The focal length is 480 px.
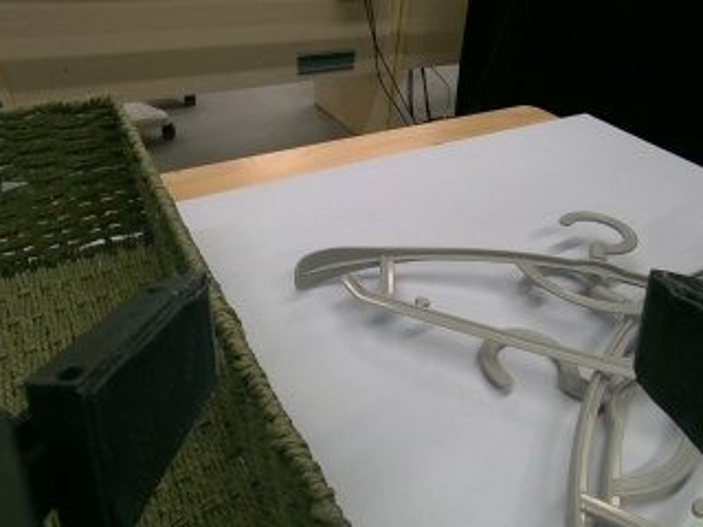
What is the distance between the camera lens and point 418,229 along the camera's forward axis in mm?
428

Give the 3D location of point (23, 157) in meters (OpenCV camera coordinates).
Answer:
(-0.210, -0.068, 0.314)

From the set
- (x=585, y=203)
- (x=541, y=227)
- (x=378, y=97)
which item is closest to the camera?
(x=541, y=227)

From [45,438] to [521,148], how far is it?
1.974 feet

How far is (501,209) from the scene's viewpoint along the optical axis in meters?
0.465

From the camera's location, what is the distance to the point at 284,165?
0.536 meters

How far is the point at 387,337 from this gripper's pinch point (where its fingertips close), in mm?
217

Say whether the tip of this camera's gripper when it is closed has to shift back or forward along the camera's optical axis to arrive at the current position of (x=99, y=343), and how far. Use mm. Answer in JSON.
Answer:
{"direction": "back", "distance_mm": 45}

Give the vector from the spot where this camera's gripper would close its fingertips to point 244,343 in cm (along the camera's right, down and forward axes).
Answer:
(-5.1, 1.9, 4.7)

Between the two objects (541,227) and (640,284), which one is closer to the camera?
(640,284)

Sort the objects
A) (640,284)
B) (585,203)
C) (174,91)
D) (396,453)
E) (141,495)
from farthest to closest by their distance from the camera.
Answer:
(174,91)
(585,203)
(640,284)
(396,453)
(141,495)

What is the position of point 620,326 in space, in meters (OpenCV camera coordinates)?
(0.197, 0.046, 0.338)

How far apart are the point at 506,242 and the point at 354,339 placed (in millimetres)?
182

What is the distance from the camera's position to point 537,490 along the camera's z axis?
24.4 cm

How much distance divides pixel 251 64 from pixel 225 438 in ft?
4.619

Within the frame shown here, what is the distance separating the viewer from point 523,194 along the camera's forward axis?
491 millimetres

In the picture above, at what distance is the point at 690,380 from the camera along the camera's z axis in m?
0.076

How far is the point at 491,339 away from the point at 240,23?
1.351 meters

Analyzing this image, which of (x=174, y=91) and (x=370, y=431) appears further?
(x=174, y=91)

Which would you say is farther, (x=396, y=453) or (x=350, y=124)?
(x=350, y=124)

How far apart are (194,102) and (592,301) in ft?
6.831

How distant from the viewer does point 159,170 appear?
1.658 m

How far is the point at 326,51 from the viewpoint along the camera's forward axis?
1.550 metres

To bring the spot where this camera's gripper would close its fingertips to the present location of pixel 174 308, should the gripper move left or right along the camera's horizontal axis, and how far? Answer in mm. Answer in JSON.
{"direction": "left", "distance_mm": 45}

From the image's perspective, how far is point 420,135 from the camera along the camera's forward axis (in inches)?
24.60

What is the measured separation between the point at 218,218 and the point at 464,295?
0.221 metres

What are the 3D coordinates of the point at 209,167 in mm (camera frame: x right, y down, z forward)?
(-152, -103, 521)
